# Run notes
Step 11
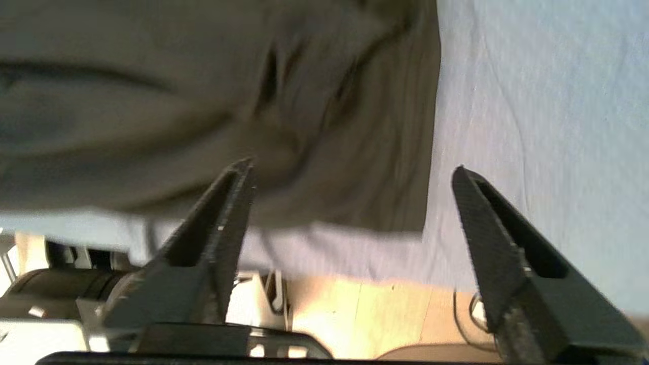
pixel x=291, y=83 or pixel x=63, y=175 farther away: pixel x=63, y=175
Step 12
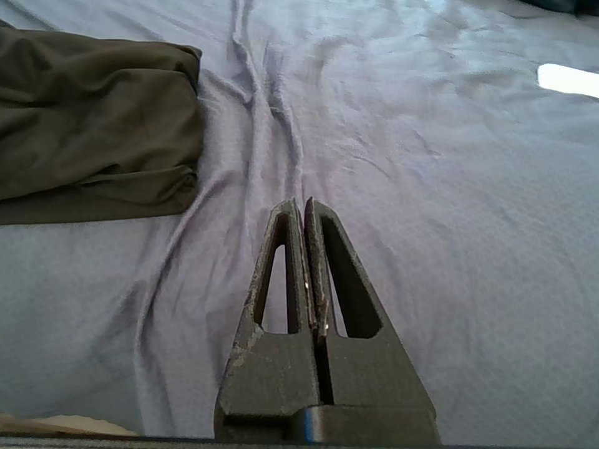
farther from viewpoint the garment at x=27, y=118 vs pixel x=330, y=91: pixel x=330, y=91
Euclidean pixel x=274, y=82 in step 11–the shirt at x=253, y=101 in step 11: 1.5 cm
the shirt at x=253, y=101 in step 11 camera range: 17.3 cm
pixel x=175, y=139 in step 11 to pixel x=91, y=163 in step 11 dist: 5.9 cm
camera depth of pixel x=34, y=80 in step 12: 29.5 cm
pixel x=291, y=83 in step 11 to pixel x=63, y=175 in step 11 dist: 15.7 cm
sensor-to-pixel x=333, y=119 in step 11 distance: 18.0 cm
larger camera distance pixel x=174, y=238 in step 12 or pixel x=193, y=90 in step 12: pixel x=193, y=90 in step 12
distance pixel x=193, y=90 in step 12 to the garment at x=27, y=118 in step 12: 12.9 cm
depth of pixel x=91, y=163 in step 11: 20.0 cm
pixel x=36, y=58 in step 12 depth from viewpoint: 29.3 cm
